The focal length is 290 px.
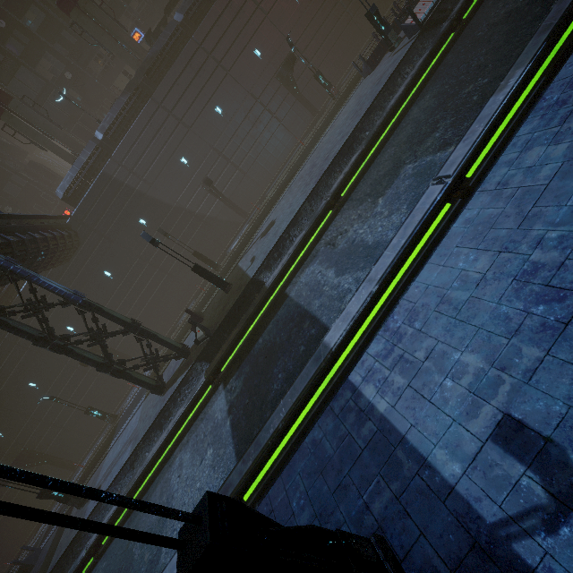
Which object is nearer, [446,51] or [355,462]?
[355,462]

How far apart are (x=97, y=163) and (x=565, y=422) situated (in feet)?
101

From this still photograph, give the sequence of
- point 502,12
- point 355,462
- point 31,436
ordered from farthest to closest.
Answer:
point 31,436, point 502,12, point 355,462

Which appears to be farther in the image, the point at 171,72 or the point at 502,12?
the point at 171,72

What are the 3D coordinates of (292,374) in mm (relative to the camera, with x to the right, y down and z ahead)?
(185, 2802, 9102)

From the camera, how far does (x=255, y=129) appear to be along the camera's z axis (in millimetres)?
26828

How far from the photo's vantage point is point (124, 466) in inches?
590

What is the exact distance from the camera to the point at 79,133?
30.8 meters

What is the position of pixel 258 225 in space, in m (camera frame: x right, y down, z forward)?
(-2.08, -4.52, 21.09)

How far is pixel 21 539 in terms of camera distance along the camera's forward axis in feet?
94.5

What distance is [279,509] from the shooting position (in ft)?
16.8

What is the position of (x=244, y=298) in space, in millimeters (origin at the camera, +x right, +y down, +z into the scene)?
(-2156, 626, 14836)

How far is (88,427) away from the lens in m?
28.4

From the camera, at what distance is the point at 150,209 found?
25844mm

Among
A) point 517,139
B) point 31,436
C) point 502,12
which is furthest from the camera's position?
point 31,436

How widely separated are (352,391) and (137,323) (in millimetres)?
13903

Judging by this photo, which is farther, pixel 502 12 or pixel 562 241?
pixel 502 12

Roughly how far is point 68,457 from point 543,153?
131ft

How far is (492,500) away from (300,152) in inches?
972

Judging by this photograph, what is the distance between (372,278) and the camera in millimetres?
7258

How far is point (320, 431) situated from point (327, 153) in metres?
15.1

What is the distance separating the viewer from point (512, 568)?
2.62m

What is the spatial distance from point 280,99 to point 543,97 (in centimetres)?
2617
